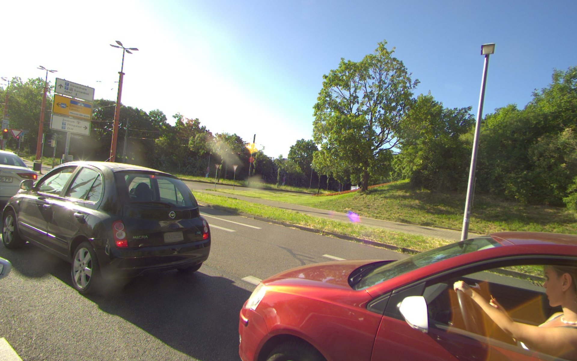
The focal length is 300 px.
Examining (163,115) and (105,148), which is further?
(163,115)

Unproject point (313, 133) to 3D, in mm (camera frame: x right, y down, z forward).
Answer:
(1830, -4188, 23258)

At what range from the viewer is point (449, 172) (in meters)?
19.7

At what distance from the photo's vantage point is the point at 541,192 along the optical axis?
16.6 meters

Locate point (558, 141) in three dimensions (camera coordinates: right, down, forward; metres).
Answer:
(15.04, -2.55, 16.61)

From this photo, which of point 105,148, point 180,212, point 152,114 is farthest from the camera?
point 152,114

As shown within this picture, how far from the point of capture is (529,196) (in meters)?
16.5

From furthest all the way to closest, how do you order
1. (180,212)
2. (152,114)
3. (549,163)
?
1. (152,114)
2. (549,163)
3. (180,212)

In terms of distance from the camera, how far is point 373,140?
64.3 ft

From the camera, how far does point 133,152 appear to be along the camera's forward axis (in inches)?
2556

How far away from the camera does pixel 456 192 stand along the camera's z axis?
19578 millimetres

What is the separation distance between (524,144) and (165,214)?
22998 millimetres

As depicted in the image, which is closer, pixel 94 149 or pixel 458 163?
pixel 458 163

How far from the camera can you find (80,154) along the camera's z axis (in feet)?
209

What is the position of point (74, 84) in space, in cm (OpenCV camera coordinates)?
(-1455, -675, 2000)

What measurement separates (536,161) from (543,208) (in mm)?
2788

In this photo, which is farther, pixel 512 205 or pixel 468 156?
pixel 468 156

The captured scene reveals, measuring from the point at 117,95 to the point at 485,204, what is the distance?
32325mm

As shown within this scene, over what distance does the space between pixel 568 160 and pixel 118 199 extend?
826 inches

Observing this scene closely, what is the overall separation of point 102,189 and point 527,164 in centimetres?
2226

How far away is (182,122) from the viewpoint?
7396 centimetres

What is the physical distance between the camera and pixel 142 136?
2502 inches

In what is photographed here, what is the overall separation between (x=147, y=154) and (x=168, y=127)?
30.4 ft
